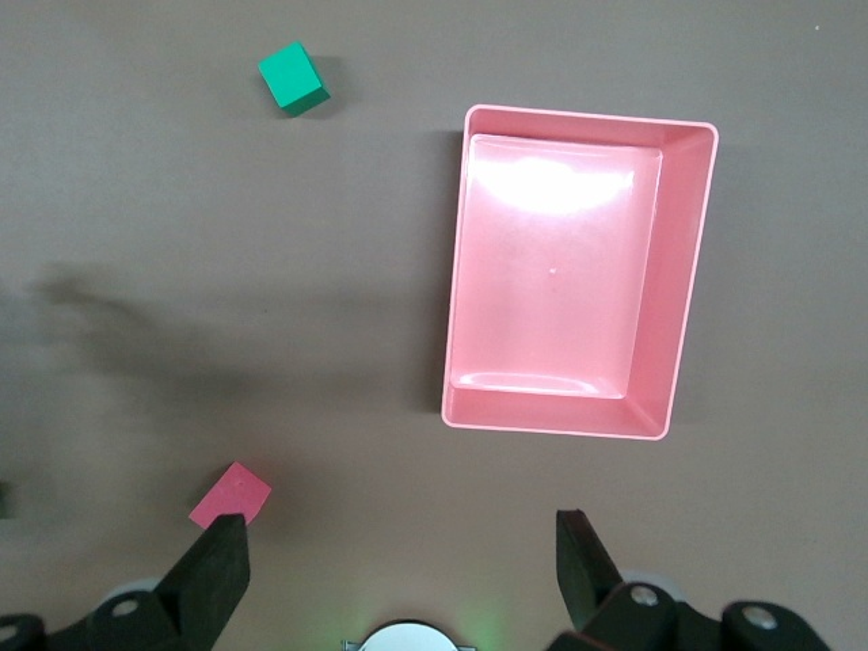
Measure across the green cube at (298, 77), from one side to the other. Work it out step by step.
Actual size ≈ 5.1 cm
Opposite edges: (271, 92), (315, 68)
Size in pixels = sqrt((315 - 271)^2 + (92 - 68)^2) = 50 px
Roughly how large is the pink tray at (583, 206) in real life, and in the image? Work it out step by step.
Actual size ≈ 32.6 cm
Opposite edges: (566, 432), (592, 115)
Size in pixels = sqrt((592 - 566)^2 + (432 - 115)^2) = 318 px
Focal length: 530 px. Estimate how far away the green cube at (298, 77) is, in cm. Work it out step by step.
Depth = focal length * actual size / size in pixels = 530 * 5.1 / 50 = 54.1 cm
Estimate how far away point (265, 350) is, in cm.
64.4
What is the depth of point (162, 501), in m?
0.688
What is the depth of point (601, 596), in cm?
11.3
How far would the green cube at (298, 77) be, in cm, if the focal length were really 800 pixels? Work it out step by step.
Depth = focal length * actual size / size in pixels = 800 * 5.1 / 50 = 81.6 cm
